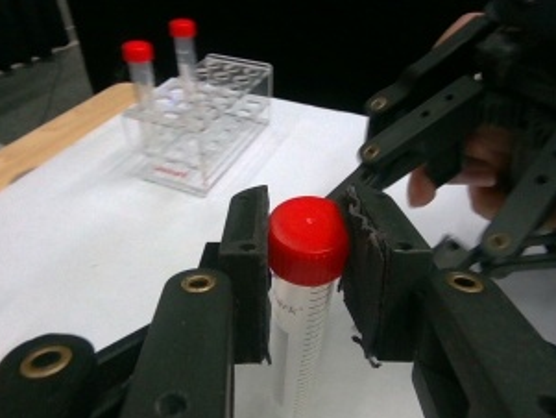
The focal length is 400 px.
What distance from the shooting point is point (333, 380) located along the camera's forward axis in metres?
0.247

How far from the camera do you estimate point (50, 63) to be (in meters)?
2.201

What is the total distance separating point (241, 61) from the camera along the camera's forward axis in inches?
17.63

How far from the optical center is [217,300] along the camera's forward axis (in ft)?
0.215

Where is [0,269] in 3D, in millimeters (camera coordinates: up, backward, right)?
(-47, -306, -216)

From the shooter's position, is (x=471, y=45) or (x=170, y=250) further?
(x=170, y=250)

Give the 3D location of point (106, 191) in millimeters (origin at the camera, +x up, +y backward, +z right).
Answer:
(17, -382, -165)

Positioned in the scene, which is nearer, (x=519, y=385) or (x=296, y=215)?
(x=519, y=385)

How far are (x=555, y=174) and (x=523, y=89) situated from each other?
0.036 metres

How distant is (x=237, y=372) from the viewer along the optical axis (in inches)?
9.82

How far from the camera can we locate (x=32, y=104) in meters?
1.828

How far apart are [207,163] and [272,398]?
0.221m

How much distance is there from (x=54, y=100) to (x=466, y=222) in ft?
6.550

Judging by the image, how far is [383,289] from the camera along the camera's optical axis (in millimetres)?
73

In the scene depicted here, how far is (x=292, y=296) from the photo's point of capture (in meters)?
0.092

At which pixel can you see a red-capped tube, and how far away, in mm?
[303, 291], 90 mm

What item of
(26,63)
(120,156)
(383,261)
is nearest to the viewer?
(383,261)
